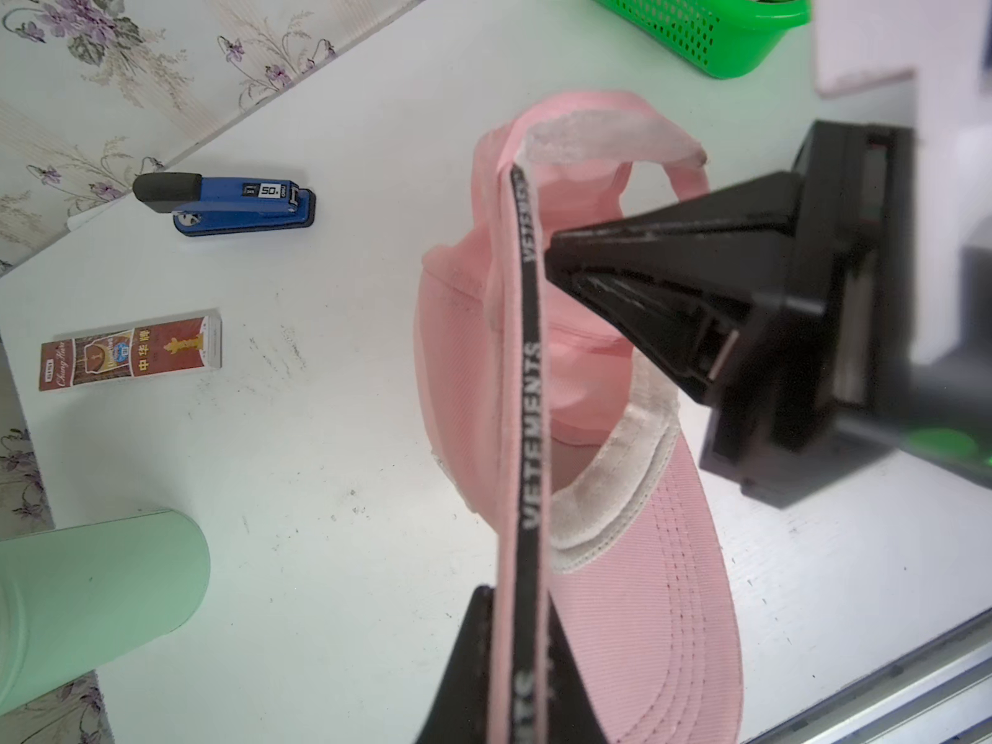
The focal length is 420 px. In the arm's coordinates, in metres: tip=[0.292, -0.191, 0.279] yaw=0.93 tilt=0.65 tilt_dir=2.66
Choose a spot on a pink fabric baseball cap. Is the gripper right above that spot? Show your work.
Pink fabric baseball cap: at (635, 580)
Spot straight below the gripper: (554, 488)
Error right in the picture ≈ 0.037 m
Error up in the picture ≈ -0.014 m
Picture right, in the arm's axes = (cos(yaw), sin(yaw)) = (cos(0.93), sin(0.93)) = (0.598, 0.802)
Picture up, in the arm's axes = (-sin(yaw), cos(yaw)) = (-0.802, 0.598)
Move = error right × picture right + error up × picture up = 0.037 × (0.598, 0.802) + (-0.014) × (-0.802, 0.598) = (0.033, 0.021) m
Target = tip + move = (0.292, -0.191) + (0.033, 0.021) = (0.325, -0.170) m
Distance to move = √(0.033² + 0.021²) = 0.039 m
Lined up (within 0.02 m)? 0.039 ≥ 0.02, so no
